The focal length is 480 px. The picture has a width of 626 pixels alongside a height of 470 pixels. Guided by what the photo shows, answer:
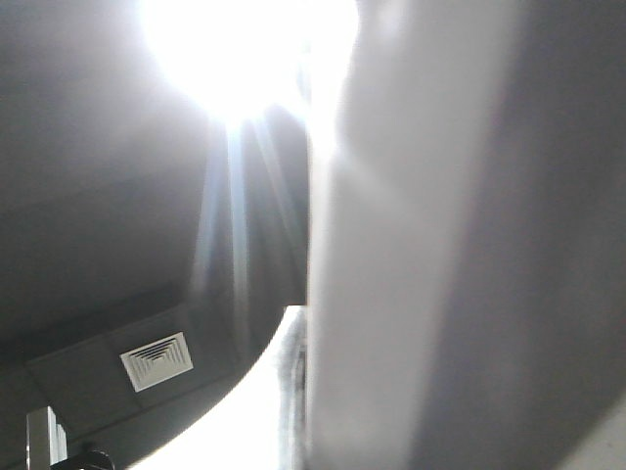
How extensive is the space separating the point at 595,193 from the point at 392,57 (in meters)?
0.025

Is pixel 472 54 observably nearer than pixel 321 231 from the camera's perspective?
Yes

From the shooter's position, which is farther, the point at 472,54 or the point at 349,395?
the point at 349,395

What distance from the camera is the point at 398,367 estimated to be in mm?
64

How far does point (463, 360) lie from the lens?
2.38 inches

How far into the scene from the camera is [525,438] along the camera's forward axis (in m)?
0.063

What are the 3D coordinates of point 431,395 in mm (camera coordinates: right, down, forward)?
(16, 23, 64)

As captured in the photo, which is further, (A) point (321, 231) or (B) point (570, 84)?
(A) point (321, 231)

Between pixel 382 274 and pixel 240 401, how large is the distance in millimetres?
35

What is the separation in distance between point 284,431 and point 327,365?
11 millimetres

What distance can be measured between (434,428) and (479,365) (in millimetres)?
11

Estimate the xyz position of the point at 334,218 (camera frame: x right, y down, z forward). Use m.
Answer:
(0.003, 0.000, 0.064)

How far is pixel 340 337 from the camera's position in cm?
6.8

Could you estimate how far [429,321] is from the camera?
6.0cm

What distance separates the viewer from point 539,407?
0.061m

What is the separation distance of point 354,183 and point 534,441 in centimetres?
4.0

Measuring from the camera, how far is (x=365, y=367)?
0.219 feet

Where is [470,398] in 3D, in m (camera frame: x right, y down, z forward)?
(0.020, 0.023, 0.062)

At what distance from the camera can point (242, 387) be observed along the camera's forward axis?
0.271 feet

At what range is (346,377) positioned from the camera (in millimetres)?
69
